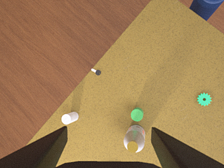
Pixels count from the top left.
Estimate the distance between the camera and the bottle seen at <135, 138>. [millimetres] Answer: 468
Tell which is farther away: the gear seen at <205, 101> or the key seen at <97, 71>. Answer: key
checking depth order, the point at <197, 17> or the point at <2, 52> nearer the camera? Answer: point at <197, 17>
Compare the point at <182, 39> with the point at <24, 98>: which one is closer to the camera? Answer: point at <182, 39>
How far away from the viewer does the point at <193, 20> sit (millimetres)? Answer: 560
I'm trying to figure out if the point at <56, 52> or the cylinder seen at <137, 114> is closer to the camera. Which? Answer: cylinder seen at <137, 114>
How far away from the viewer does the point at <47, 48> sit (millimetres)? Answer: 1619
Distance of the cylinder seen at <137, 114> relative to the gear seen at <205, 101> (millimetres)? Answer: 224
